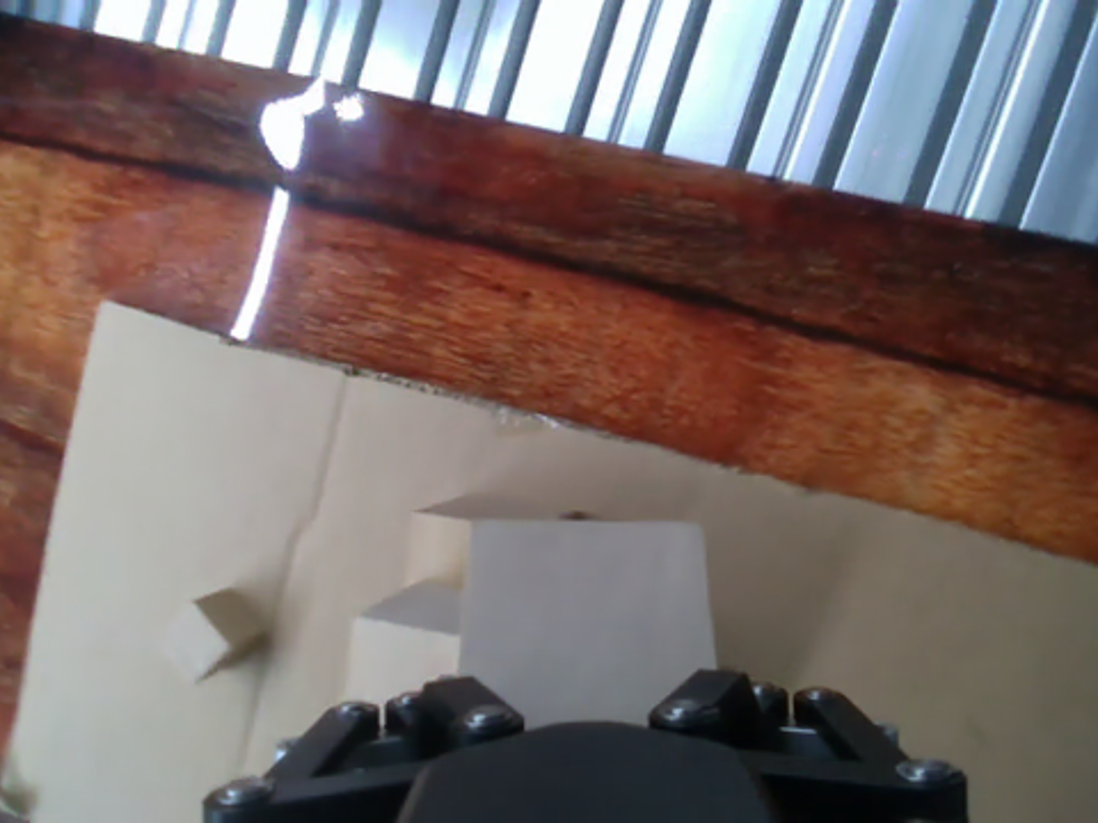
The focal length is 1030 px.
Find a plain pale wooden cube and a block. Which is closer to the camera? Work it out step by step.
Plain pale wooden cube: pixel (218, 629), depth ≈ 50.2 cm
Block: pixel (406, 629), depth ≈ 38.2 cm
Depths: 38.2 < 50.2
Closer to the camera: block
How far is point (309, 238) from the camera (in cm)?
52.6
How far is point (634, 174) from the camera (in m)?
0.485
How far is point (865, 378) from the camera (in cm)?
46.2
